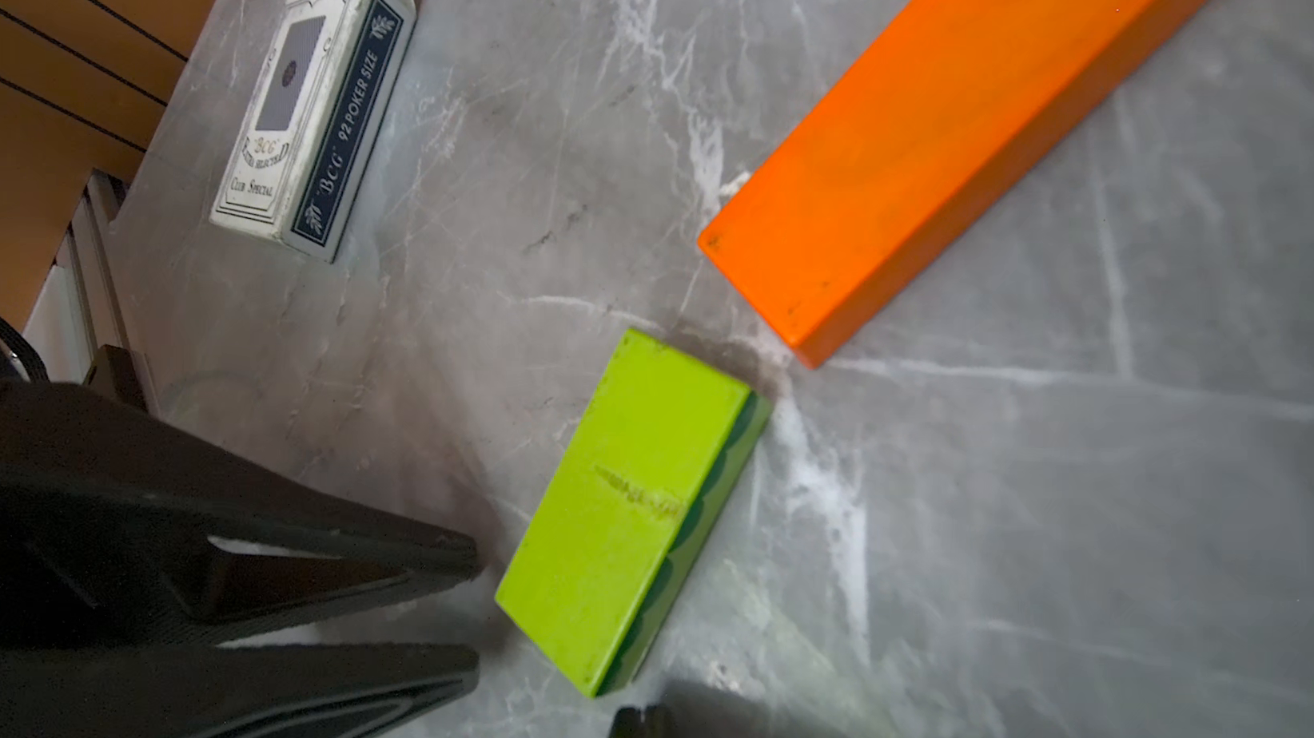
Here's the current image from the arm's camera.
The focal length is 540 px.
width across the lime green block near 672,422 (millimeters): 31
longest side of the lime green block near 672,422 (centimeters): 5.7
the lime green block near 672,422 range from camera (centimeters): 9.4
